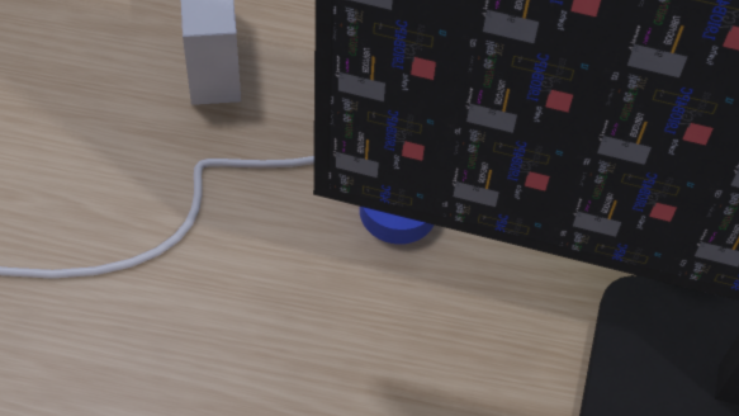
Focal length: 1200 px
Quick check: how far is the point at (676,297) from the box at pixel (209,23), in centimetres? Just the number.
37.2
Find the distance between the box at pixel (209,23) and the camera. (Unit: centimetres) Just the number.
83.8
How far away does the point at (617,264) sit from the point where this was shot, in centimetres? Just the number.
65.7
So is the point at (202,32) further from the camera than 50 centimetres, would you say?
Yes.
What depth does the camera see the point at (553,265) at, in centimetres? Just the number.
83.0
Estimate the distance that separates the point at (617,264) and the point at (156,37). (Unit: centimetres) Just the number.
43.6
